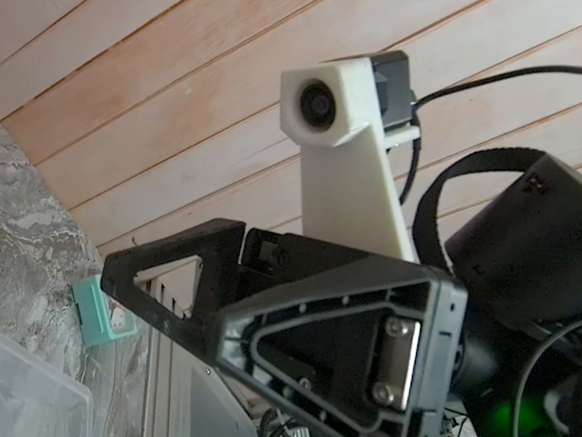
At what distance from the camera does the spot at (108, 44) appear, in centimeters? 48.7 cm
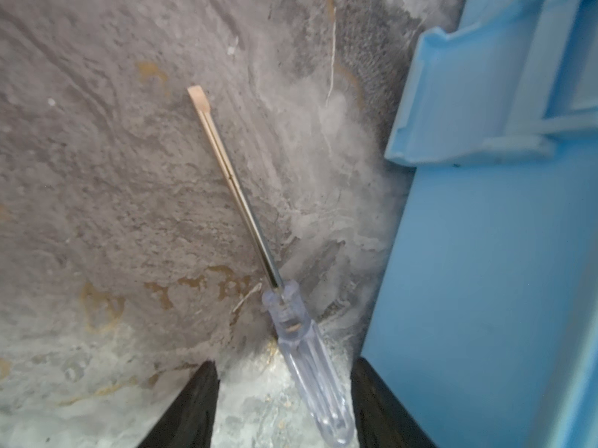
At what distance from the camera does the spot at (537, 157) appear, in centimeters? 7.0 cm
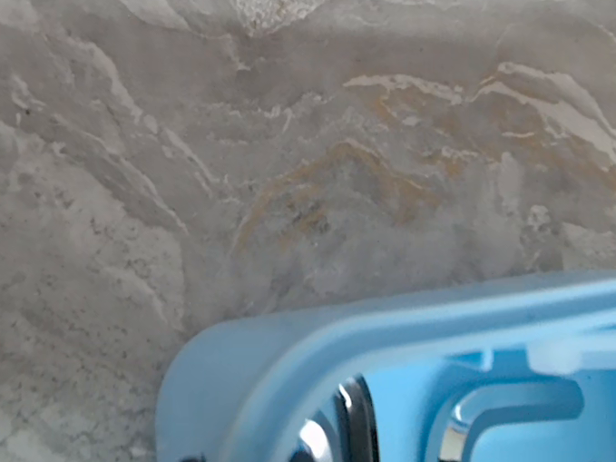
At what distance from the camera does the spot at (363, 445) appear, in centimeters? 16.4 cm
